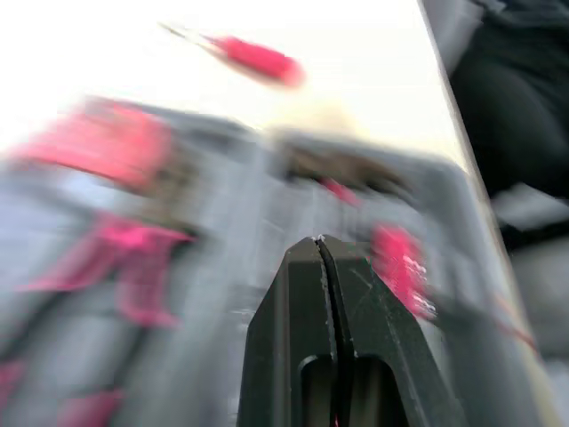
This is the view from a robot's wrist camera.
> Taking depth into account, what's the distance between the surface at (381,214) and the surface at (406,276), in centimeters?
roughly 3.9 cm
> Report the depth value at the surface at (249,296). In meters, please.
roughly 0.139 m
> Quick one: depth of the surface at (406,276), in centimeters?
roughly 14.5 cm
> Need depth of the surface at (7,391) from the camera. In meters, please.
roughly 0.111 m
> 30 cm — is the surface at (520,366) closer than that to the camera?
yes
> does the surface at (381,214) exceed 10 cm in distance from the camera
yes
